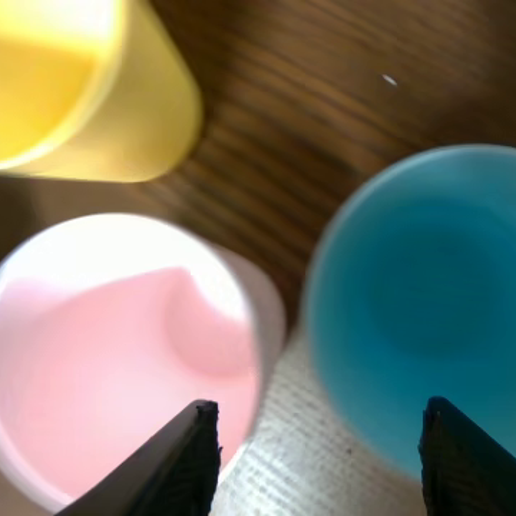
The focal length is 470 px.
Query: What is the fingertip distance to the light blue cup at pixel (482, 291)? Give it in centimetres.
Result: Something like 11.0cm.
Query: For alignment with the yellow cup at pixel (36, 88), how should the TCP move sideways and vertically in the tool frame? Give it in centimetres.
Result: Shift 9.6cm left and 5.5cm up.
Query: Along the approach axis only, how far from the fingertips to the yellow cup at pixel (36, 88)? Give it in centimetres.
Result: Roughly 10.3cm.
